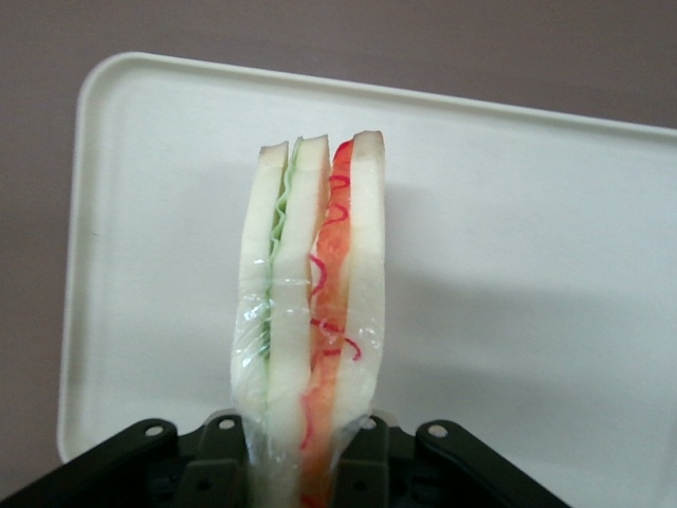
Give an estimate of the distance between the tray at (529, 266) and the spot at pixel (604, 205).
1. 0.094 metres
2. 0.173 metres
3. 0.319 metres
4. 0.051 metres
4
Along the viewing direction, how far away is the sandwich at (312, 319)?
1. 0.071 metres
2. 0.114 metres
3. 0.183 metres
2
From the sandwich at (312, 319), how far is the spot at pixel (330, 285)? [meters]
0.011 metres.
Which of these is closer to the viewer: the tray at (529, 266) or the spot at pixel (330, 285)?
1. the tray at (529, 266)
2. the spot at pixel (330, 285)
2
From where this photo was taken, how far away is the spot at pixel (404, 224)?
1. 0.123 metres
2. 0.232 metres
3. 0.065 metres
2
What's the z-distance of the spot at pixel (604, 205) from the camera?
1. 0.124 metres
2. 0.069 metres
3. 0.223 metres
3
